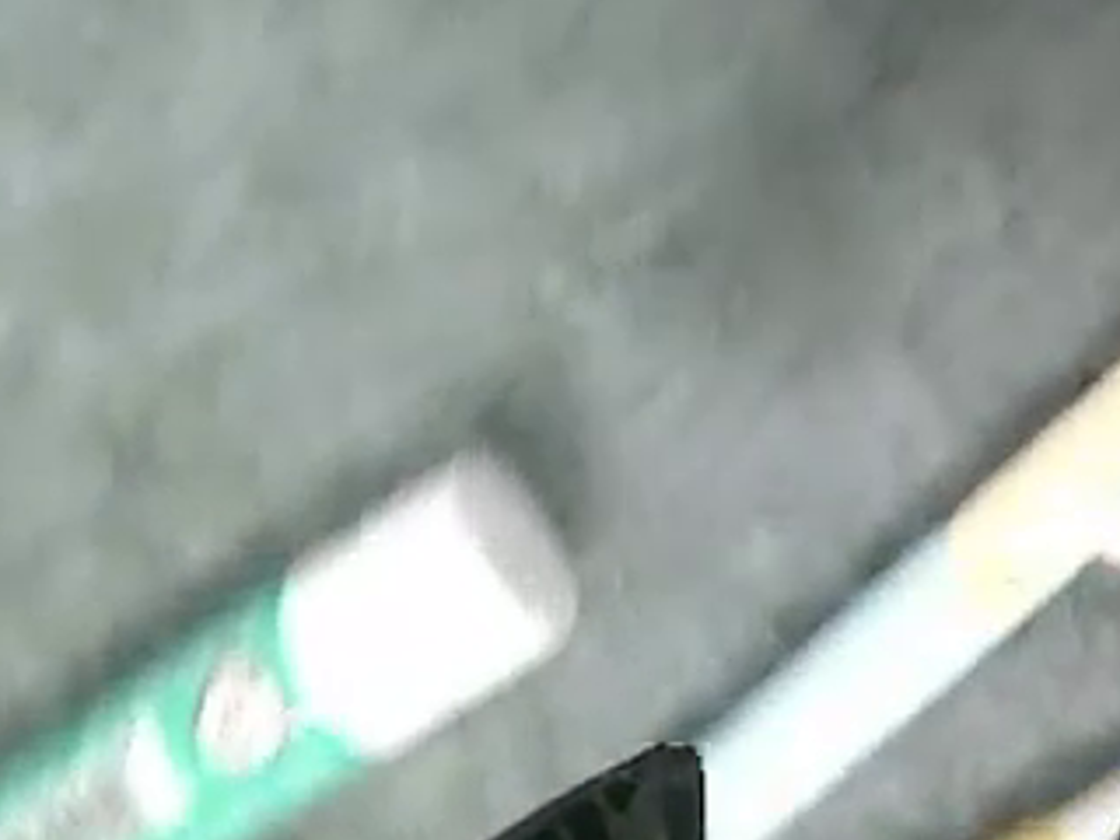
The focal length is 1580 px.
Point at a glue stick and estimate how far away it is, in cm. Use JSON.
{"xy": [414, 614], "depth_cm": 15.5}
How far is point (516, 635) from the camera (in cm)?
15.8
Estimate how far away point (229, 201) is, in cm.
15.7
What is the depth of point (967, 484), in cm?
16.1
